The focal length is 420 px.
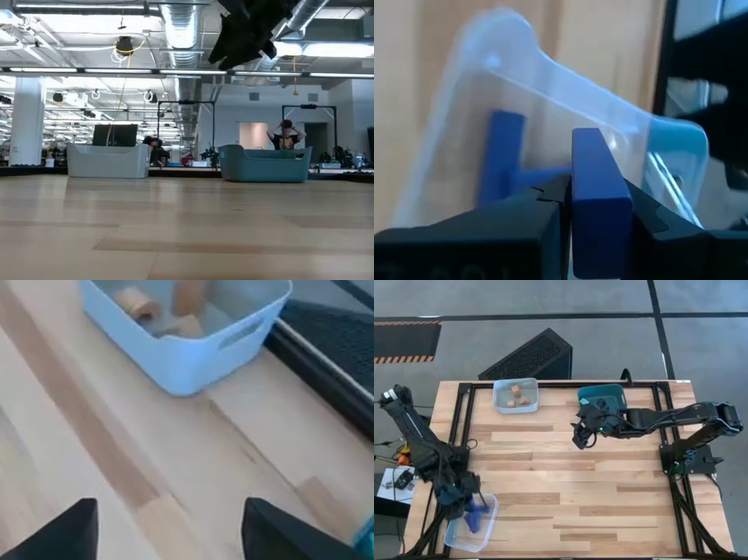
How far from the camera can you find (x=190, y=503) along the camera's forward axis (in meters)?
0.352

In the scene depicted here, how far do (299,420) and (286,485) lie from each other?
75 mm

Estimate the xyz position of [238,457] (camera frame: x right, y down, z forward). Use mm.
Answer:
(44, 34, 387)

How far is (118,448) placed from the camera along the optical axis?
376mm

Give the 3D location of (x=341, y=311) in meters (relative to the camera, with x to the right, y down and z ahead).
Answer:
(0.328, -0.234, 0.986)

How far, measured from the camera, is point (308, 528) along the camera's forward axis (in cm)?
9.0

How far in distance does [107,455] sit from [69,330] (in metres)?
0.167

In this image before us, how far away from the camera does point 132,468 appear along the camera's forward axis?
1.196ft

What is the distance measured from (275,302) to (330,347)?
1.795ft

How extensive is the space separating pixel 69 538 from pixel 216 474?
11.85 inches

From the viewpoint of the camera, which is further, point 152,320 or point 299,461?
point 152,320

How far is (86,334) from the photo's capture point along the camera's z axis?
0.458 metres

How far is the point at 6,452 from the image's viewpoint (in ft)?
1.168

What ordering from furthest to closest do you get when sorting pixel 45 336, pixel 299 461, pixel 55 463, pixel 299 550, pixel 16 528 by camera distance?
pixel 45 336
pixel 299 461
pixel 55 463
pixel 16 528
pixel 299 550

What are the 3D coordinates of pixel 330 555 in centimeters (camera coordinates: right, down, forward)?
(2.5, 2.4, 7.7)

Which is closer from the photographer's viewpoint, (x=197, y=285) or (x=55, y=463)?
(x=55, y=463)

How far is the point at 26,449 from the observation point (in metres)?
0.361

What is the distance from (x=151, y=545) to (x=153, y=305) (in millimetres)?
262

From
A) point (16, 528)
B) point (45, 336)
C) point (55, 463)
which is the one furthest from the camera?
point (45, 336)

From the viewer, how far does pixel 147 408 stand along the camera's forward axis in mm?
406

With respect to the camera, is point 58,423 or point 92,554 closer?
point 92,554

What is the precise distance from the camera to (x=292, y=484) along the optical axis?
0.377m

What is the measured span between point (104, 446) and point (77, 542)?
30.2cm
